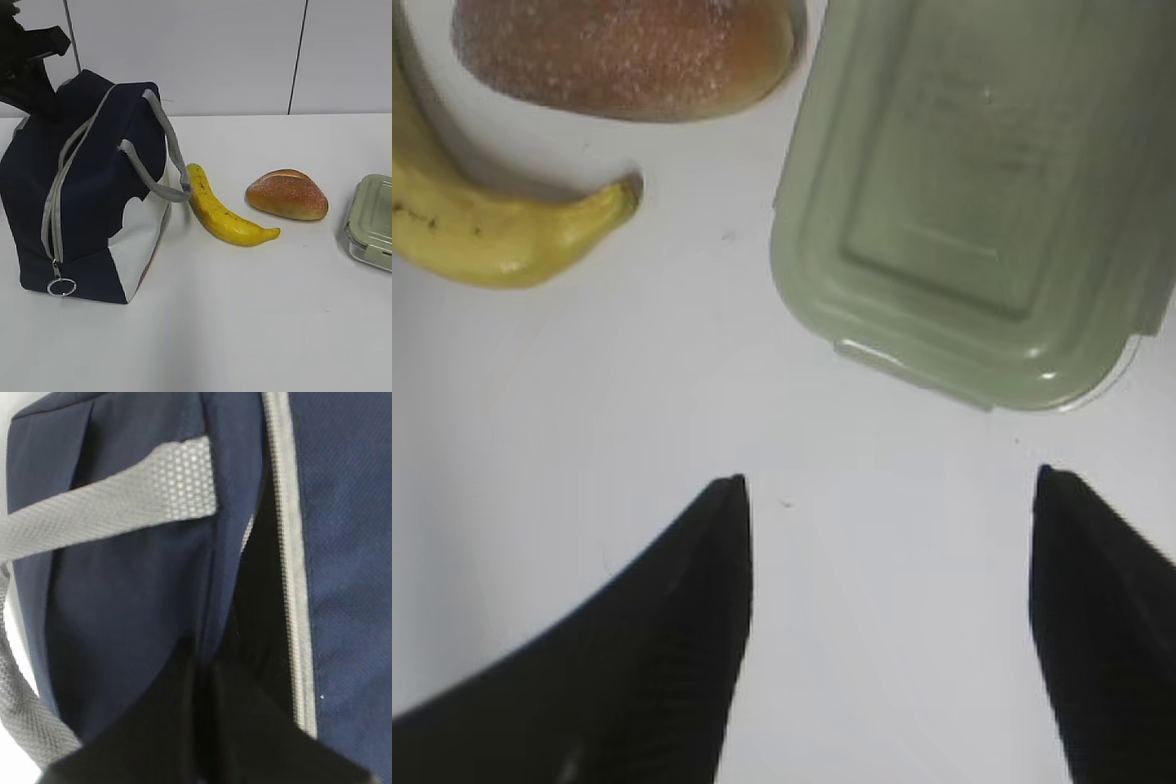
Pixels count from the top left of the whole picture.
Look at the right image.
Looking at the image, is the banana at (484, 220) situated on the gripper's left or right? left
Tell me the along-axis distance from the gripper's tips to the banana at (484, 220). about 193 mm
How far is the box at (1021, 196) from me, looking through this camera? about 202 mm
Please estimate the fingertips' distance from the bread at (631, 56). about 185 mm
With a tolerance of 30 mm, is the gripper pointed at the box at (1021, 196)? no
